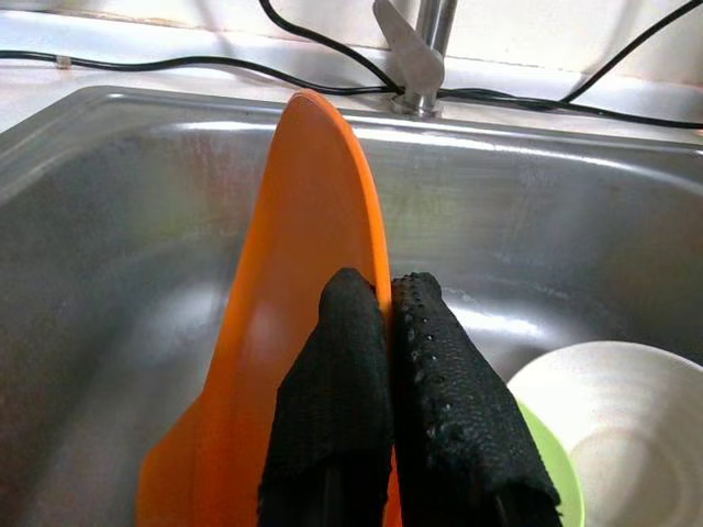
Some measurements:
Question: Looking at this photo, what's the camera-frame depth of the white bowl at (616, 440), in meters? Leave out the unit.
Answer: 0.311

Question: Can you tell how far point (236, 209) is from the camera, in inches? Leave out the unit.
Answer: 13.0

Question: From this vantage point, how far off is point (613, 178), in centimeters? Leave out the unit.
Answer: 34.2

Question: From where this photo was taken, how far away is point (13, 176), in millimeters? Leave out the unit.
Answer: 221

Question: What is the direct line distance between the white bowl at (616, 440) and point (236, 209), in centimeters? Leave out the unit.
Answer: 32.6

